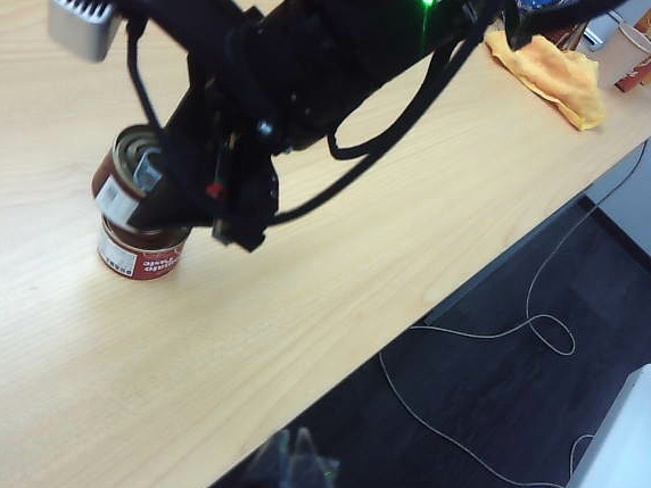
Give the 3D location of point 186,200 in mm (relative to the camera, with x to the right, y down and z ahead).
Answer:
(-74, -23, 278)

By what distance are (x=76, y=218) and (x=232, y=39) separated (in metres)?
0.200

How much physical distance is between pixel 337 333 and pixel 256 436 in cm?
10.1

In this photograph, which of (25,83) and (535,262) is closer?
(25,83)

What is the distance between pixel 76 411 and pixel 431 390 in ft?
3.726

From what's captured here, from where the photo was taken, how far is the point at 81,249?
0.352 metres

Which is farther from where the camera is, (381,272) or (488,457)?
(488,457)

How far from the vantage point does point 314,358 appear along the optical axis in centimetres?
37.4

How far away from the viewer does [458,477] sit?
1200 mm

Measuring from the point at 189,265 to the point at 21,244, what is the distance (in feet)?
0.344

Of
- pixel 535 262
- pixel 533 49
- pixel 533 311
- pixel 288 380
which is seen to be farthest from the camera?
pixel 535 262

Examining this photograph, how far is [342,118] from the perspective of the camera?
0.854ft

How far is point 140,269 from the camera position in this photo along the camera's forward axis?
34.2 cm

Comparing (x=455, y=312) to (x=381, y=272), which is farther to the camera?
(x=455, y=312)

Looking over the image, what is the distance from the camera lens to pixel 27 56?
434mm

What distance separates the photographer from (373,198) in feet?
1.668

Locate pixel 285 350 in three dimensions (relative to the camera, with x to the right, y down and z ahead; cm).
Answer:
(-2.9, 7.6, 36.8)

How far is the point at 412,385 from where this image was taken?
130.2 centimetres

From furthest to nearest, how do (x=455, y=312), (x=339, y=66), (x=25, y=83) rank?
(x=455, y=312) → (x=25, y=83) → (x=339, y=66)

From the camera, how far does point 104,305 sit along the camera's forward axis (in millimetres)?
336

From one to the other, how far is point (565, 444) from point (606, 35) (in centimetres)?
103.3

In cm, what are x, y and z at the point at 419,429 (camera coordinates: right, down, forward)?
(22.6, 44.6, 123.5)

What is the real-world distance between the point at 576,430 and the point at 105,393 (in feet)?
4.815
